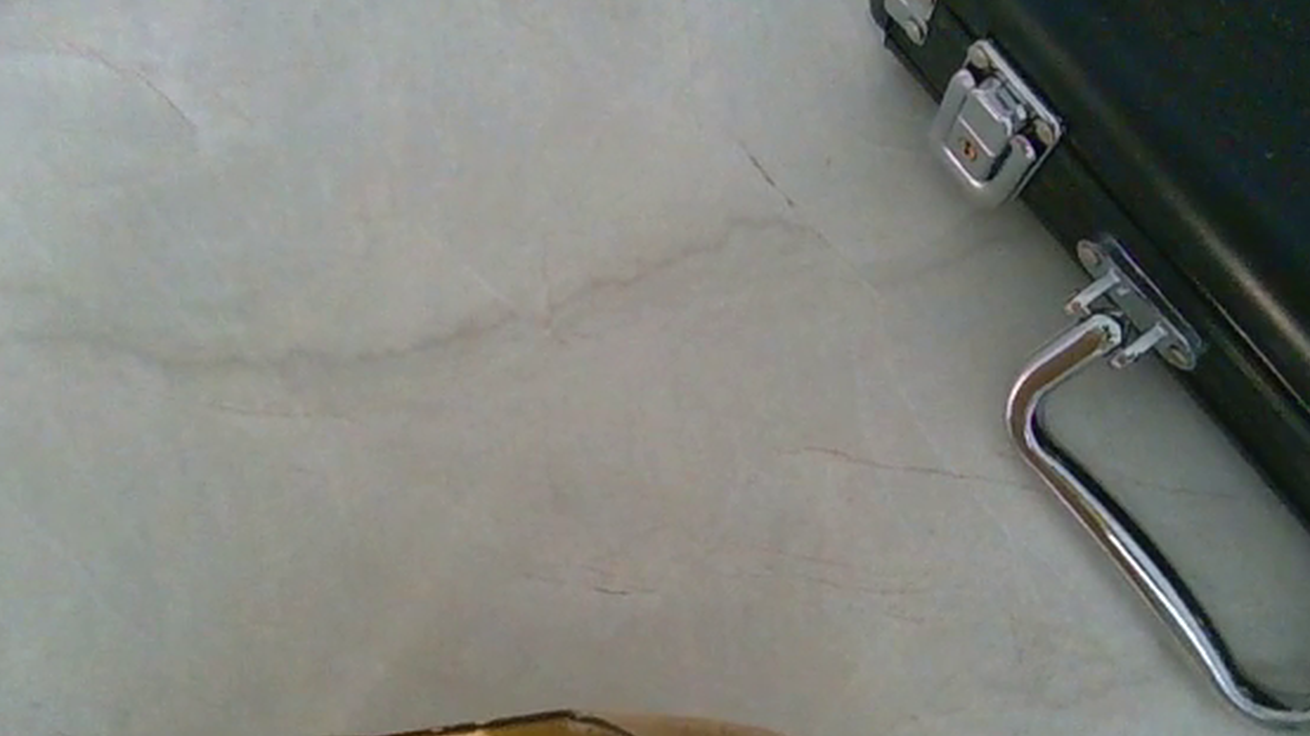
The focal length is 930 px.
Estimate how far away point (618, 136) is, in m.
0.247
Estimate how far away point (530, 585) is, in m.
0.239
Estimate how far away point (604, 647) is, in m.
0.235
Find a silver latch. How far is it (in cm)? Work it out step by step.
Position in the image: (994, 133)
Opposite edges: (948, 84), (1032, 174)
Apparent span = √((1032 - 948)² + (174 - 84)²) = 123 px
Real span ≈ 2.7 cm
Depth = focal length × real span / apparent span = 930 × 2.7 / 123 = 20.4 cm
